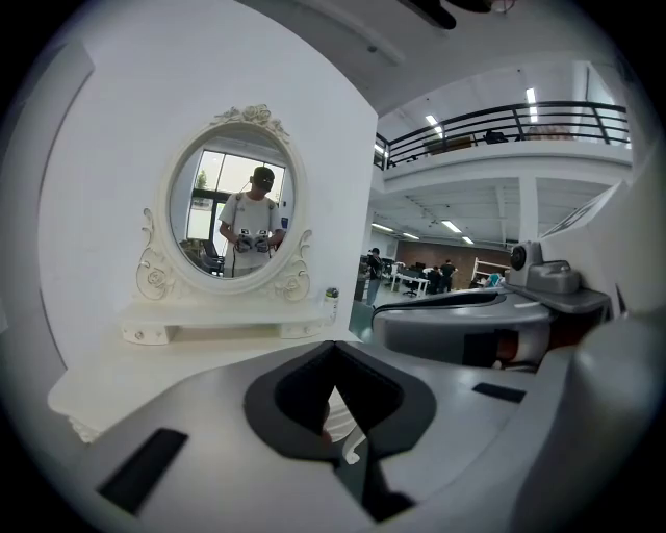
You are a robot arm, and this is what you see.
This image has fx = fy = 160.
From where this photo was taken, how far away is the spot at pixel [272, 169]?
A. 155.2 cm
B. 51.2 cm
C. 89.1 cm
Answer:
B
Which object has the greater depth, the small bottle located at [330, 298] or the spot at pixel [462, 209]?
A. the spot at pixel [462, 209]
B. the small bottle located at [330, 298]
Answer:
A
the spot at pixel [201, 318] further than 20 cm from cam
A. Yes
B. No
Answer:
A
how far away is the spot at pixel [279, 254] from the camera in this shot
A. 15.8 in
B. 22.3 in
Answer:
B
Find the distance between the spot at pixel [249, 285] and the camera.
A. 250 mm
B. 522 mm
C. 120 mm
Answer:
B
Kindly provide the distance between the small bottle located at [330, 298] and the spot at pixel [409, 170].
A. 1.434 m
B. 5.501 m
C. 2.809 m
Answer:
C
